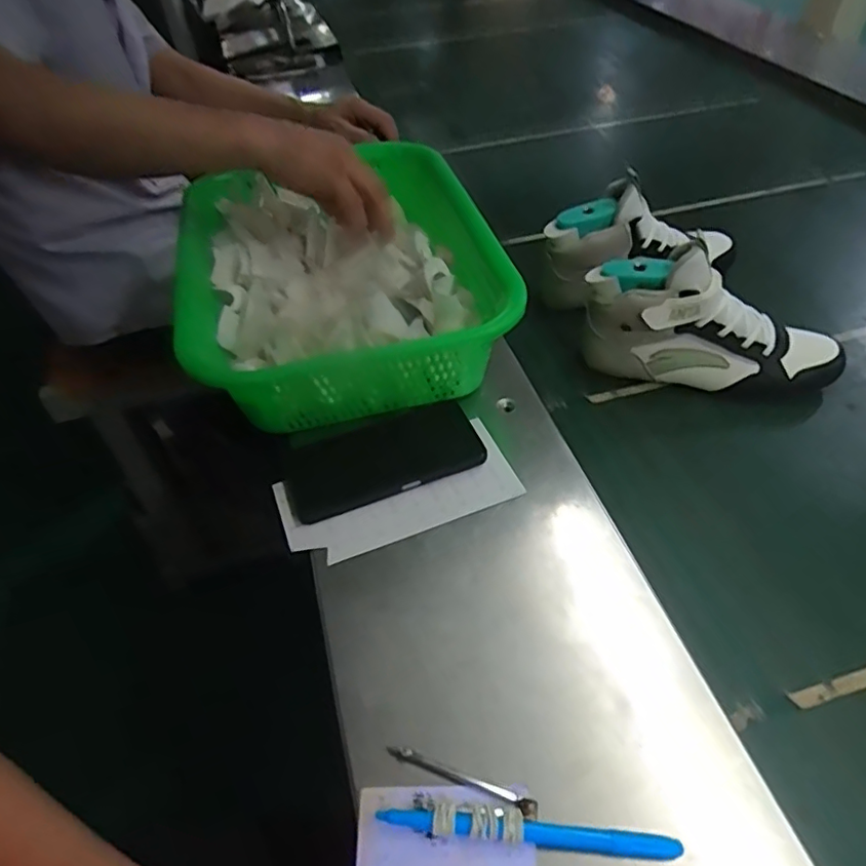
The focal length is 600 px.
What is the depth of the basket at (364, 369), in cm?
62.7
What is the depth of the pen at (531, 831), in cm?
33.6
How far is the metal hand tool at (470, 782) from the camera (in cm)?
36.0
